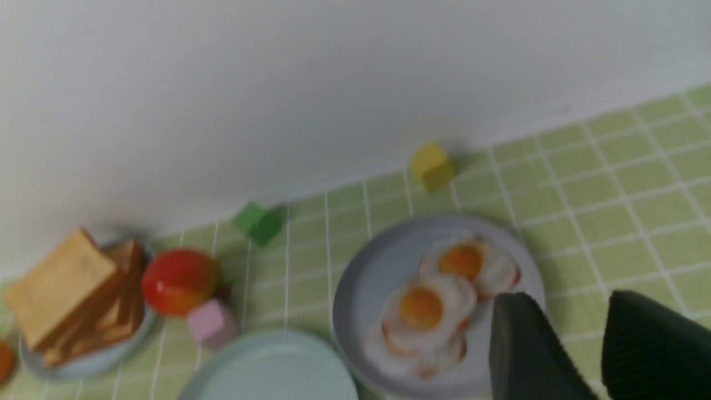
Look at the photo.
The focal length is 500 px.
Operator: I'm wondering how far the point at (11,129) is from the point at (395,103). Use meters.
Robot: 0.383
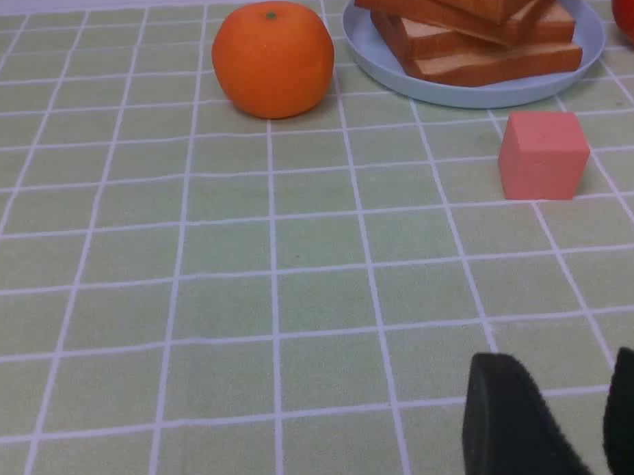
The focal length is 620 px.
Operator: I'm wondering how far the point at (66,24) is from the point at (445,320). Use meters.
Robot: 0.392
